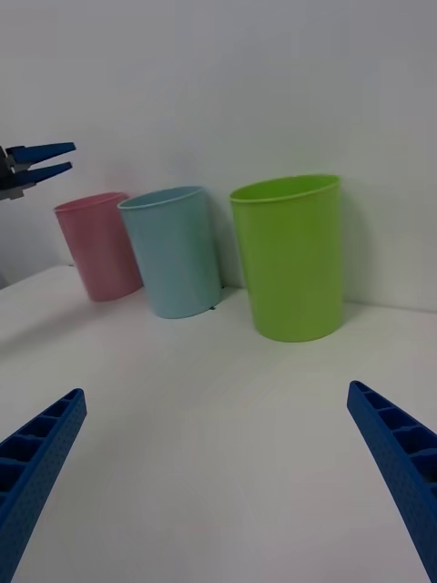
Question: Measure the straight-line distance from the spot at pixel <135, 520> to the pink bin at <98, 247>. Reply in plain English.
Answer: My estimate is 54.0 centimetres.

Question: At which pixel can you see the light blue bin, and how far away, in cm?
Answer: <172, 250>, 60.6 centimetres

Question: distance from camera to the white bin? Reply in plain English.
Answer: This image doesn't seem to have a white bin in it.

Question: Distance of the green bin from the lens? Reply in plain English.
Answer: 46.4 centimetres.

